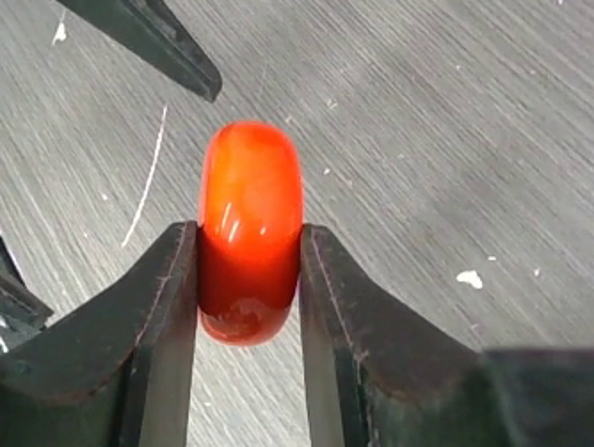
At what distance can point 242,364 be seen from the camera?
33.7cm

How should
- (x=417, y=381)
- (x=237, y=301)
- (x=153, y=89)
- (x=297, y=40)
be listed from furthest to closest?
(x=153, y=89)
(x=297, y=40)
(x=237, y=301)
(x=417, y=381)

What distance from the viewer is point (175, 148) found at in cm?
36.9

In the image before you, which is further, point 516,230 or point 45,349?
point 516,230

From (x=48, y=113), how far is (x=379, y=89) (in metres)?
0.199

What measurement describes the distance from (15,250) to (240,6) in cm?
18.9

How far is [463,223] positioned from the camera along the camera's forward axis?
0.312 metres

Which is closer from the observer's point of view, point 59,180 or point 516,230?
point 516,230

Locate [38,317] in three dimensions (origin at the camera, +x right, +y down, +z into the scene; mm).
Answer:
(-65, 24, 175)

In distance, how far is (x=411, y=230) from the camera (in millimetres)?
319

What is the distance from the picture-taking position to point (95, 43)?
39.9 cm

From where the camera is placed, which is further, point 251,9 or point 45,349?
point 251,9

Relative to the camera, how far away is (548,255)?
298mm

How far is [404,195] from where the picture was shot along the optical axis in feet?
1.060

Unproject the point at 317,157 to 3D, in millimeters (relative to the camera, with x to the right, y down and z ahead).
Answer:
(10, -32, 341)

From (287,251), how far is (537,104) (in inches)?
8.28

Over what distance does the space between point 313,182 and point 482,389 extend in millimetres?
302

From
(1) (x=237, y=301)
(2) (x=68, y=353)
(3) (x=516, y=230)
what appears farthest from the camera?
(3) (x=516, y=230)

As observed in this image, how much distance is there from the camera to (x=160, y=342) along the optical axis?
0.296ft

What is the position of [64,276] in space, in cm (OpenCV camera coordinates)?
(-12.7, 2.9, 38.1)

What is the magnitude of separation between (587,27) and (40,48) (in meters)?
0.307

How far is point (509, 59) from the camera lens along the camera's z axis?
0.315 meters

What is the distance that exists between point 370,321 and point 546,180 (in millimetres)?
234
